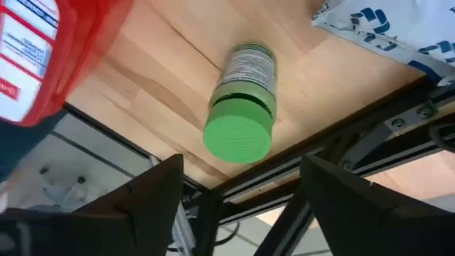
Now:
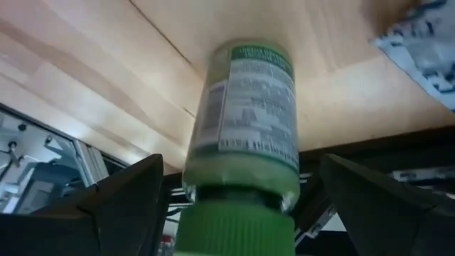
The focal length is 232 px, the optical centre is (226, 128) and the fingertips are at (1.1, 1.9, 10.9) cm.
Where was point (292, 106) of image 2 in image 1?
[269, 68]
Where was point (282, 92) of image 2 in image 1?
[261, 60]
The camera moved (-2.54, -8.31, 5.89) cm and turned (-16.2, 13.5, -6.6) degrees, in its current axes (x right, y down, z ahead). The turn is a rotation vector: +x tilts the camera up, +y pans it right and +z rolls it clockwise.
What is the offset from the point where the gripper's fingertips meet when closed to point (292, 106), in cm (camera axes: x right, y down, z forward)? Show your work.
Same point in image 1: (269, 68)
Lens distortion: small
Without the rotation = (269, 68) rotated by (16.2, -13.5, 6.6) degrees = (227, -5)
Parallax in y = -5 - 106 = -111 px
Pixels from centre = -5 - 128 = -133 px
Depth = (focal length * move down - pixels from centre * move ahead) / parallax = (232 * (-8.31) - (-133) * 5.89) / (-111) = (-1927.92 - (-783.37)) / (-111) = -1144.55 / (-111) = 10.3 cm
Right of the camera = (x - centre x) * depth / focal length = (292 - 226) * 10.3 / 232 = 2.9 cm
Down from the camera = (y - centre y) * depth / focal length = (106 - 128) * 10.3 / 232 = -1.0 cm
Offset = (right, down, depth) - fingertips = (2.9, -1.0, 10.3) - (1.1, 1.9, 10.9) = (1.8, -2.9, -0.6) cm
Would closing now pinch that exact spot? no
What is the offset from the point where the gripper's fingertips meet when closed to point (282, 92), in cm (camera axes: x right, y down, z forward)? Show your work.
Same point in image 1: (261, 60)
Lens distortion: small
Without the rotation = (261, 60) rotated by (16.2, -13.5, 6.6) degrees = (219, -17)
Parallax in y = -17 - 92 = -109 px
Pixels from centre = -17 - 128 = -145 px
Depth = (focal length * move down - pixels from centre * move ahead) / parallax = (232 * (-8.31) - (-145) * 5.89) / (-109) = (-1927.92 - (-854.05)) / (-109) = -1073.87 / (-109) = 9.9 cm
Right of the camera = (x - centre x) * depth / focal length = (282 - 226) * 9.9 / 232 = 2.4 cm
Down from the camera = (y - centre y) * depth / focal length = (92 - 128) * 9.9 / 232 = -1.5 cm
Offset = (right, down, depth) - fingertips = (2.4, -1.5, 9.9) - (1.1, 1.9, 10.9) = (1.3, -3.4, -1.0) cm
Would closing now pinch that exact spot? no
